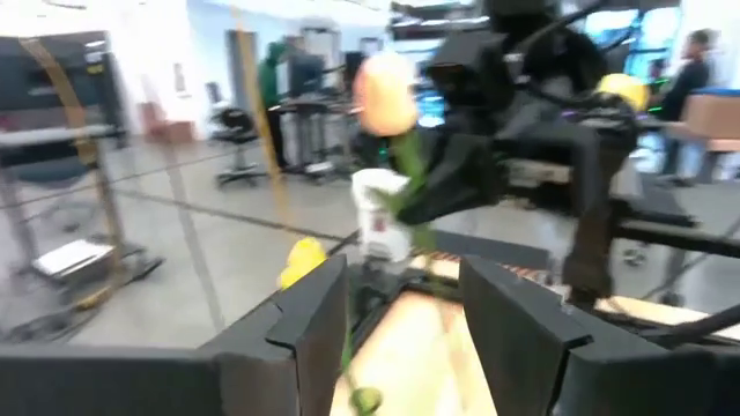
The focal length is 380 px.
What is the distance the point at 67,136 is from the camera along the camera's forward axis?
2.321 metres

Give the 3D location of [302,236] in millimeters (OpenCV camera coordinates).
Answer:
(-653, 224, 3462)

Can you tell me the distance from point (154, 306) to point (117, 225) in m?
0.881

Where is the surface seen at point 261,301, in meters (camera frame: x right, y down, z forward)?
(-0.734, 0.587, 2.468)

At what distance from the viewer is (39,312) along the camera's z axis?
2.243 meters

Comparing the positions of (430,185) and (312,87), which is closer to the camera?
(430,185)

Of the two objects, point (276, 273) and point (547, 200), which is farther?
point (276, 273)

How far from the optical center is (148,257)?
3012 mm

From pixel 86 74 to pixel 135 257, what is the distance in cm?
140.8

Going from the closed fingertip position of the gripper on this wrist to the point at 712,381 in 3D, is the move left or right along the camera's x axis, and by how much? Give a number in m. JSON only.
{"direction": "right", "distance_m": 0.023}

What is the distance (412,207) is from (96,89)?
2802 millimetres

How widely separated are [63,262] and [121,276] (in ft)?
1.186

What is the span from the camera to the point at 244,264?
296.4cm

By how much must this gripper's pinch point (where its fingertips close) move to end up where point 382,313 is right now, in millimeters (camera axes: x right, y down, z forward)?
(8, 192, 667)

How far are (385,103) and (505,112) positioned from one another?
0.108 meters

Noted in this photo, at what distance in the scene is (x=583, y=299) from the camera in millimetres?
727

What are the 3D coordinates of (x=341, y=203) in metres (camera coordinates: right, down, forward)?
(-0.362, -0.093, 4.308)

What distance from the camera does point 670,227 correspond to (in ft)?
3.454

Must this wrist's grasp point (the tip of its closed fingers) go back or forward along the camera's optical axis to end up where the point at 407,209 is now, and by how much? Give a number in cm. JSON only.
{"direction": "forward", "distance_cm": 14.6}

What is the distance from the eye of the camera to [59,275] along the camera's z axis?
2.410 meters

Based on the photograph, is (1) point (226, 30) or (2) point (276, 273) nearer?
(2) point (276, 273)

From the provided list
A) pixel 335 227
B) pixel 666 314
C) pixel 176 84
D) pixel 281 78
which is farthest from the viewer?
pixel 176 84

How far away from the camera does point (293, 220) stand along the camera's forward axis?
12.654 feet

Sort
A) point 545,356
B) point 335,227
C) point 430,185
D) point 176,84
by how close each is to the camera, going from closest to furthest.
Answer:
point 545,356 < point 430,185 < point 335,227 < point 176,84

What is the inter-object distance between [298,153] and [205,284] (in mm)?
3005

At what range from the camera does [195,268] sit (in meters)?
2.869

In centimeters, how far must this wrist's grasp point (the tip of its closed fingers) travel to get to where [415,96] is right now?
14.3
